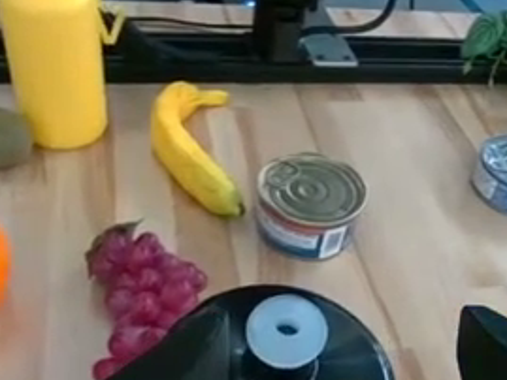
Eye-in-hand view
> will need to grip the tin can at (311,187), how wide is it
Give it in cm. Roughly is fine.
8 cm
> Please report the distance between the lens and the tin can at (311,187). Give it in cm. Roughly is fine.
48 cm
